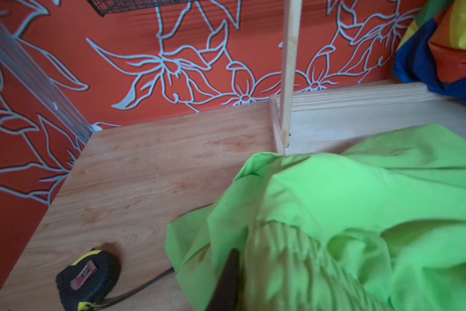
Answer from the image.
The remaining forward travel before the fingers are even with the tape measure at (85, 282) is 9.1 cm.
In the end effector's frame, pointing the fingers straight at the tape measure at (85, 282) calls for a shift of 23.1 cm to the left and 18.1 cm down.
